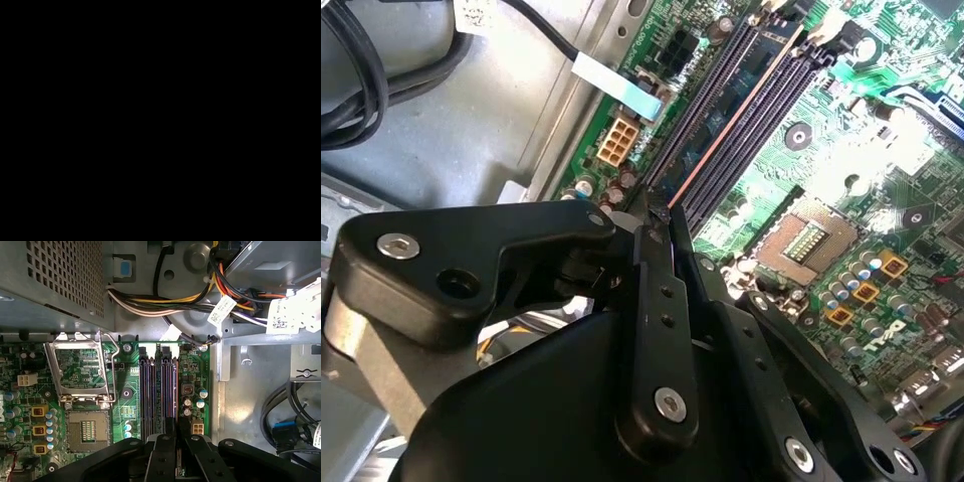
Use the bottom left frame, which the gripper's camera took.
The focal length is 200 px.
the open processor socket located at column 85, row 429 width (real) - 4.0 cm
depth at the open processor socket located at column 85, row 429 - 19.2 cm
